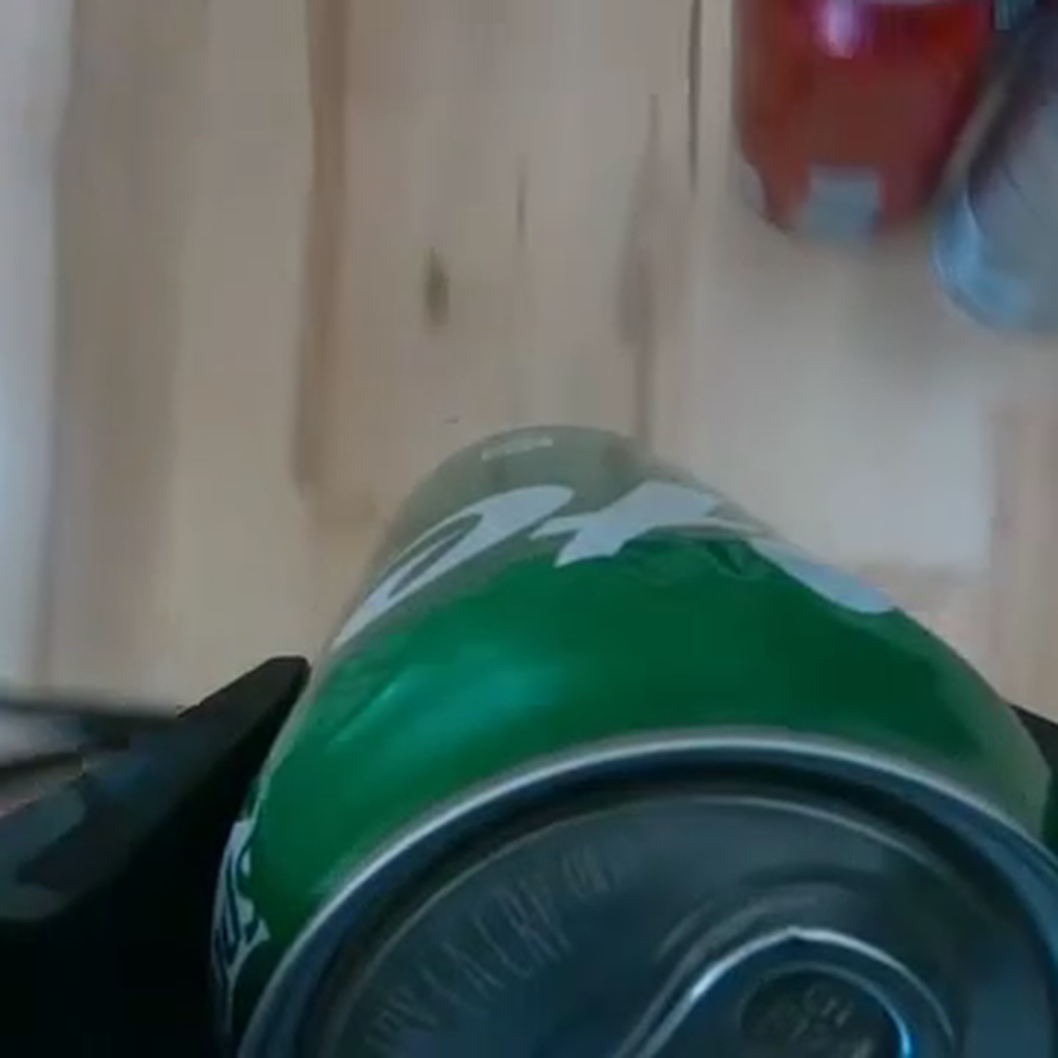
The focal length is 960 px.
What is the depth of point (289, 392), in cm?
32.6
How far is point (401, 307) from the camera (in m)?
0.319
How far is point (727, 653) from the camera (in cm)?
6.3
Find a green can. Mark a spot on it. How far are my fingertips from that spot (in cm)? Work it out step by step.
Where the fingertips would meet: at (602, 705), depth ~ 11.0 cm
Green can: at (653, 821), depth ~ 6.0 cm
Forward = object depth - fingertip depth = 6.0 - 11.0 = -5.0 cm
Right of the fingertips ~ -0.1 cm
Down from the fingertips ~ -0.1 cm
Distance = sqrt(forward**2 + right**2 + down**2) = sqrt((-5.0)**2 + (-0.1)**2 + (-0.1)**2) = 5.0 cm
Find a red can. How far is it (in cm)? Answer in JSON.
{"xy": [862, 72], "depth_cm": 19.5}
